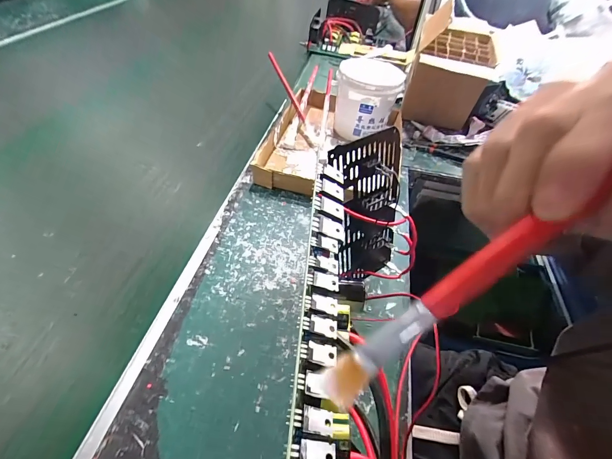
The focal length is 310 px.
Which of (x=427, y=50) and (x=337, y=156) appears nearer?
(x=337, y=156)

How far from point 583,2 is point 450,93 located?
57.6 cm

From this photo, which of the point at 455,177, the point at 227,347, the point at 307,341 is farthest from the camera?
the point at 455,177

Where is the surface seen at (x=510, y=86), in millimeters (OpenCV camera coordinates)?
(475, -331, 710)

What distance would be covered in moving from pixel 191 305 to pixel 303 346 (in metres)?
0.24

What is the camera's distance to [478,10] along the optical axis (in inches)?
33.26

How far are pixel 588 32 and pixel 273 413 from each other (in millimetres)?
1123

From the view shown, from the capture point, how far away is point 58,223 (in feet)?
2.86

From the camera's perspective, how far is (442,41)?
63.2 cm

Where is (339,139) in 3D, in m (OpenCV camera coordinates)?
(0.069, -0.185, 0.627)

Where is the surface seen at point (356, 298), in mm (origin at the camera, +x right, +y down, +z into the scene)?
(37, 51, 226)

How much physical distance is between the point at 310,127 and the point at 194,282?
0.40 metres

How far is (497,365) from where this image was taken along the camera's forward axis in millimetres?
480

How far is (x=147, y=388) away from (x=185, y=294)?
0.340ft

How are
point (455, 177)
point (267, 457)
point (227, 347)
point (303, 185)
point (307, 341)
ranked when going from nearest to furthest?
point (307, 341)
point (267, 457)
point (227, 347)
point (303, 185)
point (455, 177)

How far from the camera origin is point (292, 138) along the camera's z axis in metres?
0.59

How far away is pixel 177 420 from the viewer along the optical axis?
280mm

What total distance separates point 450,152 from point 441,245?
21.83 inches

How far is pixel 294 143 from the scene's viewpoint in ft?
1.92

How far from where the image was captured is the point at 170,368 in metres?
0.31

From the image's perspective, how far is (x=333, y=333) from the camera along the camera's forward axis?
163 mm

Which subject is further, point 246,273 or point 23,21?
point 23,21

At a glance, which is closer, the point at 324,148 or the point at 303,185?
the point at 303,185
